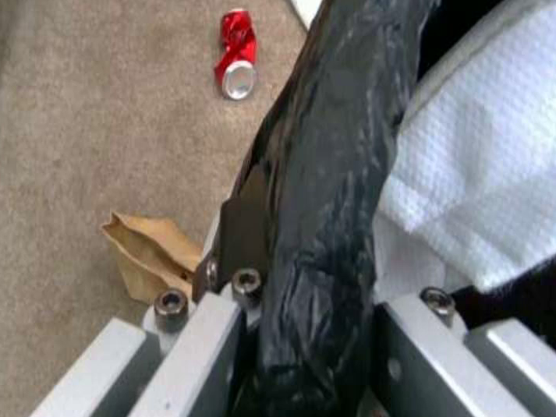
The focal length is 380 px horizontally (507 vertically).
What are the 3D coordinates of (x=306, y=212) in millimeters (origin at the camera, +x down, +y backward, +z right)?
(1, -78, 6)

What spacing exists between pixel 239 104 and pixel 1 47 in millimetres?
378

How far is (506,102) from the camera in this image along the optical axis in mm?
160

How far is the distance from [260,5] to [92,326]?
49.5 centimetres

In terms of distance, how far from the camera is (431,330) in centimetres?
8.3

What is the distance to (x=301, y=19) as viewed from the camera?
2.258 feet

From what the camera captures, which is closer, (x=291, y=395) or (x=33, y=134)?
(x=291, y=395)

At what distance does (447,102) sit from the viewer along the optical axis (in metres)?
0.18

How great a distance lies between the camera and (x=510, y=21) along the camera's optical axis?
0.520ft

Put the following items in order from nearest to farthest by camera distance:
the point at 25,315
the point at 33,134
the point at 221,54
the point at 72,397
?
the point at 72,397 < the point at 25,315 < the point at 33,134 < the point at 221,54

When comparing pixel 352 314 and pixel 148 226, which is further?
pixel 148 226

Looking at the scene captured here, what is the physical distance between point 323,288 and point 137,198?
0.48 metres

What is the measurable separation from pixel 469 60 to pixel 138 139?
0.47 m

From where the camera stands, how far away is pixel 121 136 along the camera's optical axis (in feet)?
1.76

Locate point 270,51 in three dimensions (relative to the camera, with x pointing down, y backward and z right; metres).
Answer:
(-0.202, -0.650, -0.014)

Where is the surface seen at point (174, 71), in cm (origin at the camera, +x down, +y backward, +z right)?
(-16.6, -59.8, -16.7)

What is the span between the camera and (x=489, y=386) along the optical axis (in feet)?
0.24

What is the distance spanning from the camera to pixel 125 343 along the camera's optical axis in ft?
0.26

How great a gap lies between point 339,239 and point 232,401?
0.119 feet

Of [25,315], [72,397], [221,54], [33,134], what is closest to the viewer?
[72,397]

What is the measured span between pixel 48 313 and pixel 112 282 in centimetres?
7.8

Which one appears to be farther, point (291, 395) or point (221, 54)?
point (221, 54)

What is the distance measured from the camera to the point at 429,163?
181mm
